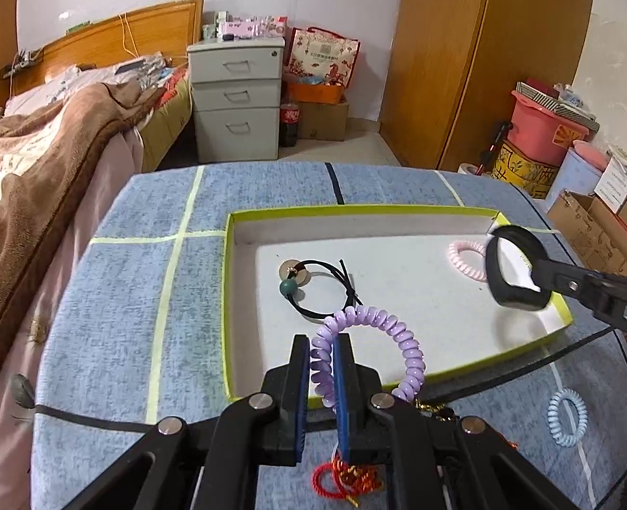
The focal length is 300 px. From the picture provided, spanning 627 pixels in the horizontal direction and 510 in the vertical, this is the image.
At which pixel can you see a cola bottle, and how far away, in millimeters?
[291, 123], 1375 millimeters

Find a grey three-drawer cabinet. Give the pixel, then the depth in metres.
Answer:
[236, 99], 1.105 metres

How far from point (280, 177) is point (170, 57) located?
143.4 cm

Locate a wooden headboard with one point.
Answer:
(132, 32)

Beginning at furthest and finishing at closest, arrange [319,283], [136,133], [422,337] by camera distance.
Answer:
[136,133], [319,283], [422,337]

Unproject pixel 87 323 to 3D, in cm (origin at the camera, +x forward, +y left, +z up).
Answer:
(17.5, 17.5, -5.0)

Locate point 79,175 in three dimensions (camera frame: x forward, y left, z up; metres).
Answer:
(0.433, 0.463, 0.162)

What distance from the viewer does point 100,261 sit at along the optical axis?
0.716ft

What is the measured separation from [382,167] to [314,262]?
202 mm

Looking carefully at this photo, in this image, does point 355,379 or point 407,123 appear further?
point 407,123

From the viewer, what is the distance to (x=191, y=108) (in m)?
1.079

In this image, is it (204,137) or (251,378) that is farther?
(204,137)

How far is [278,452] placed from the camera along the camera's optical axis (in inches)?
2.49

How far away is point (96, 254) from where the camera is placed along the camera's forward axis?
22.3cm

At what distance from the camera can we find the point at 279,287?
0.689 ft

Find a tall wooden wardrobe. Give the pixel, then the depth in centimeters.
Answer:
(493,46), 67.6 centimeters

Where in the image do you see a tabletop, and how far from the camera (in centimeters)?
(132,282), 20.8 centimeters

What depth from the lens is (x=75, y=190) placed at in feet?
1.375

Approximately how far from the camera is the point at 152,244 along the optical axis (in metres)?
0.242

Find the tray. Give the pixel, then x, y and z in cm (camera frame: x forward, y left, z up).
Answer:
(227, 273), at (19.4, 5.8, -1.2)

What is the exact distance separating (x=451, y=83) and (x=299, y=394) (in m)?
1.146

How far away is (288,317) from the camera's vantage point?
20.3 cm

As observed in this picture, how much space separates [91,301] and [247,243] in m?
0.145
